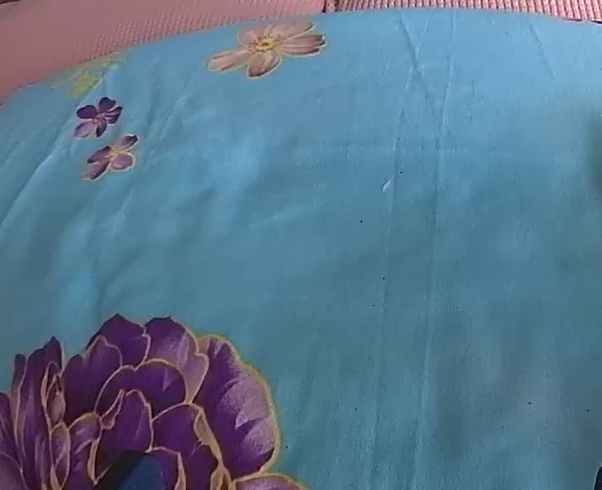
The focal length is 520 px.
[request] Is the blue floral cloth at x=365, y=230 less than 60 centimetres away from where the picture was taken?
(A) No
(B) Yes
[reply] (B)
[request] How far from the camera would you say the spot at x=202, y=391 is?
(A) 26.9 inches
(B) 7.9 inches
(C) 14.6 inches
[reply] (B)
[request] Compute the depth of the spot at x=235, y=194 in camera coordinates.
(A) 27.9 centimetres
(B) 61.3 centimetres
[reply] (A)
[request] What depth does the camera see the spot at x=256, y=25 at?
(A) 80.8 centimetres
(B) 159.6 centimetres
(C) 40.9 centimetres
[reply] (C)
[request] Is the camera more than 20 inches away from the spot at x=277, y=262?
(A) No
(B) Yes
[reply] (A)
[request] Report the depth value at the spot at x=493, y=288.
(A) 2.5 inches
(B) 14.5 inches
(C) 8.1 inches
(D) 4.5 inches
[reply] (C)
